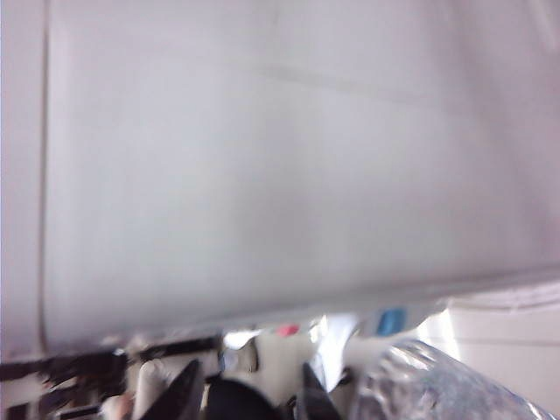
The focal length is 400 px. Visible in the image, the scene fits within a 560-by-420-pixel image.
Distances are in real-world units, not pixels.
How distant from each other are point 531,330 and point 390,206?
0.94m

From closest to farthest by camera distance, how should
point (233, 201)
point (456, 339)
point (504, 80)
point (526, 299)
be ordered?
1. point (233, 201)
2. point (504, 80)
3. point (526, 299)
4. point (456, 339)

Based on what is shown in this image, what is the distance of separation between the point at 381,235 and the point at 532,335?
37.15 inches

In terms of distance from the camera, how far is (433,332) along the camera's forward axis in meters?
1.11

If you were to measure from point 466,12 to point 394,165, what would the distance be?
0.08 m

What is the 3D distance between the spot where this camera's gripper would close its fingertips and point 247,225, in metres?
0.04

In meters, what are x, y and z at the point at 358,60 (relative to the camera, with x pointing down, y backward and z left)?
(-0.037, -0.101, -0.019)

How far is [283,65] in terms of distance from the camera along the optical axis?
88 mm

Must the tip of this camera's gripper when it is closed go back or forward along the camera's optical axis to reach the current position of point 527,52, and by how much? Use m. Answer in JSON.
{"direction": "forward", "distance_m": 0.053}

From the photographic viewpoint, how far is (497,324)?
3.029 feet

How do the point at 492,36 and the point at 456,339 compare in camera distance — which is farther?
the point at 456,339

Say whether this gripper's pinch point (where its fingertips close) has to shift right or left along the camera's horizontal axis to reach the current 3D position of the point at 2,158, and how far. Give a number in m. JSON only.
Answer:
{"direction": "left", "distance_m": 0.033}

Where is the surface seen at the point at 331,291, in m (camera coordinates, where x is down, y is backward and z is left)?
(0.016, -0.078, -0.009)

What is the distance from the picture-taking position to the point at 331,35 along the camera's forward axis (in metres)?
0.10

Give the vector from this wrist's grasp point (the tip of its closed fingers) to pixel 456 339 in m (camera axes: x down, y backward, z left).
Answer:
(0.301, -0.935, -0.450)

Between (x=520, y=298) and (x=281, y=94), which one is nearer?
(x=281, y=94)

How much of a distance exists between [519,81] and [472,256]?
0.08m

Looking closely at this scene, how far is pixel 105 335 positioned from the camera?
0.196 ft

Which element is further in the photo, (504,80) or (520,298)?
(520,298)

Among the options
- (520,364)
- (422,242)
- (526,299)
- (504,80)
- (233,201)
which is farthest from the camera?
(520,364)

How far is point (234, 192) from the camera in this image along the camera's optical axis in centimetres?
7.4

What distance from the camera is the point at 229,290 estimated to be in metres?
0.07

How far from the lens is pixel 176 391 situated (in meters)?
0.08

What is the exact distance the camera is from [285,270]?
0.241ft

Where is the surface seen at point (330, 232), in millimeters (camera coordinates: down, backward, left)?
(5, -81, -9)

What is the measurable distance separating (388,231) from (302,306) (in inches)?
1.10

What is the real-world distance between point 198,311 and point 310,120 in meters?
0.05
